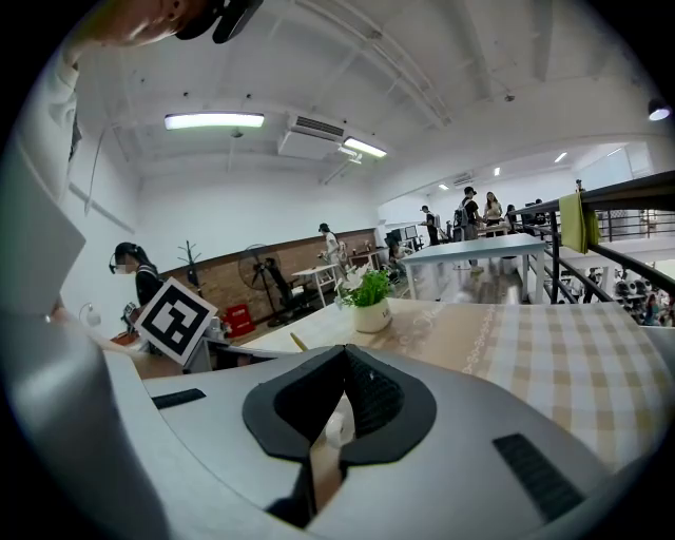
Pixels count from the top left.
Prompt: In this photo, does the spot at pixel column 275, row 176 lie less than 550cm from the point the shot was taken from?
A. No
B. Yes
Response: B

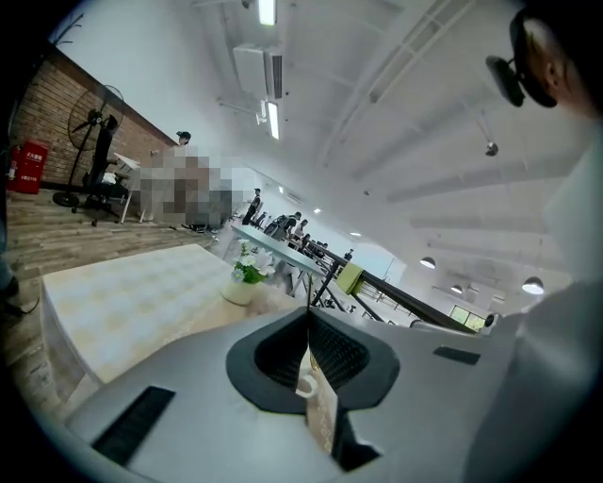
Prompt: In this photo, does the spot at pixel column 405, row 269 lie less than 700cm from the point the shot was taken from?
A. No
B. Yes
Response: B

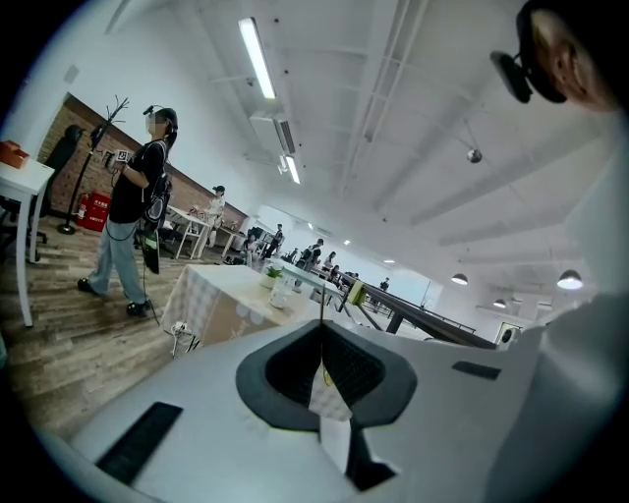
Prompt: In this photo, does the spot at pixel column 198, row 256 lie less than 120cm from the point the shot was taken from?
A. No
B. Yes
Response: A

